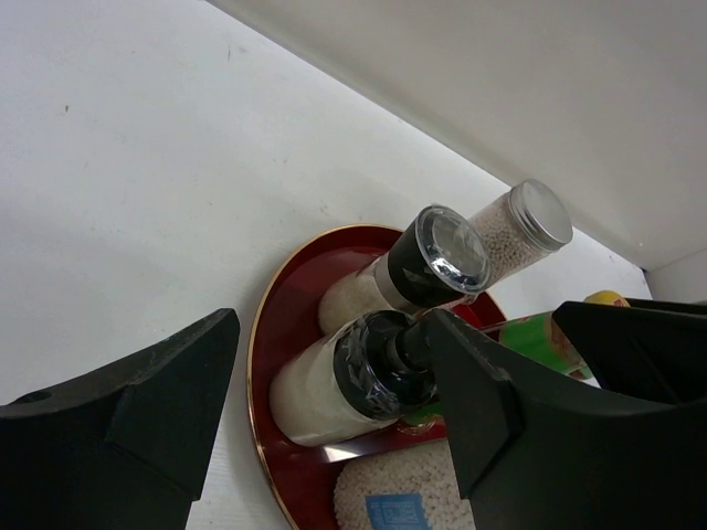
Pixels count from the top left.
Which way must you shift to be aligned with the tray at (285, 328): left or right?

Left

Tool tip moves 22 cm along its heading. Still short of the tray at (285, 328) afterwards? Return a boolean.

False

